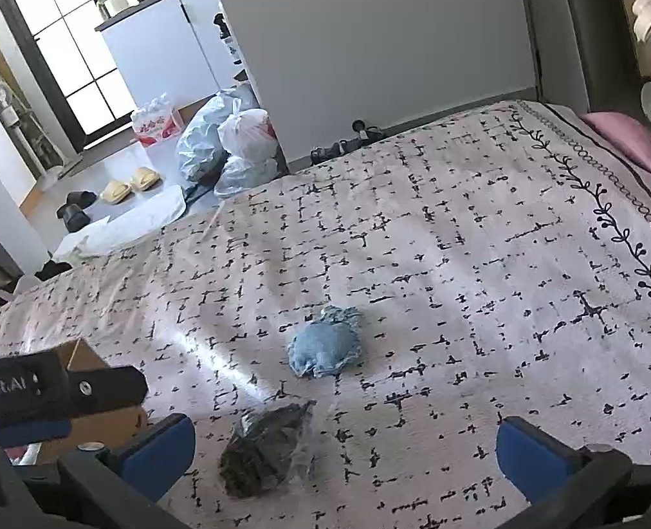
point (403,157) distance from lens: 0.5 metres
distance camera to point (23,31): 2.5 metres
point (274,155) depth (from camera): 1.6 metres
distance camera to point (157,85): 2.5 metres
point (157,85)–point (274,155) distance: 1.4 metres
